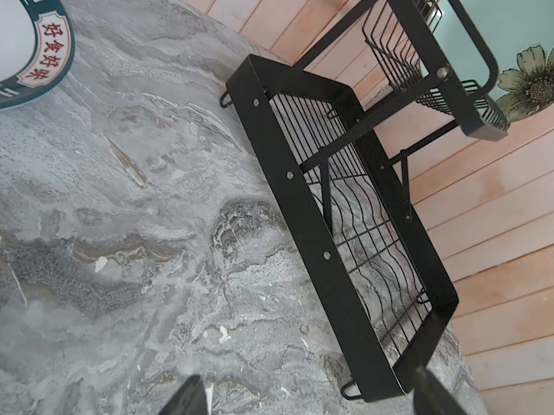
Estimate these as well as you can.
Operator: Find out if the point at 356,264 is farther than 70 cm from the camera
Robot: nope
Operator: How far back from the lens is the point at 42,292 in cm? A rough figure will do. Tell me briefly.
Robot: 25 cm or so.
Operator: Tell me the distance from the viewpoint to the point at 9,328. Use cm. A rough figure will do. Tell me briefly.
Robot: The point at 9,328 sits about 23 cm away.
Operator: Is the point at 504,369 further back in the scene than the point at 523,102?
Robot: yep
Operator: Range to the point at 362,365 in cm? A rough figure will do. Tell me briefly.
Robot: About 35 cm from the camera.
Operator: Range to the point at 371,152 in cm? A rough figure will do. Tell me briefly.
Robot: It's 60 cm away.
